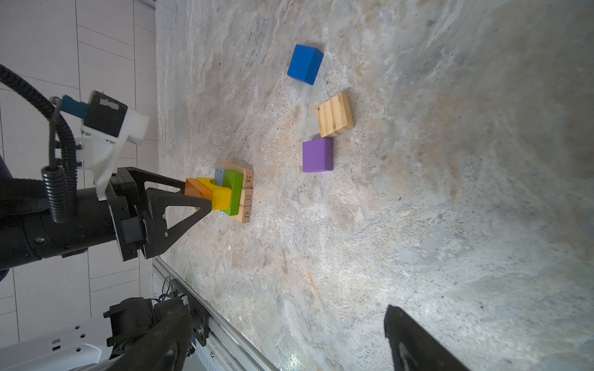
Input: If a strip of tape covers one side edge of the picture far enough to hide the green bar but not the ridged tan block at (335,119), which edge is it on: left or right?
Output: Left
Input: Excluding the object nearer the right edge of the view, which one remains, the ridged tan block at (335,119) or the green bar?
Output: The green bar
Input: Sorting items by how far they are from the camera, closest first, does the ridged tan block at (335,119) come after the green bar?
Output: No
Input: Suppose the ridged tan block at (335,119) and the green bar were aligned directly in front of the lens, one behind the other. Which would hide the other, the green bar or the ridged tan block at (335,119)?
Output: The ridged tan block
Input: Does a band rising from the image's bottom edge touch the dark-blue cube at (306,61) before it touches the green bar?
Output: No
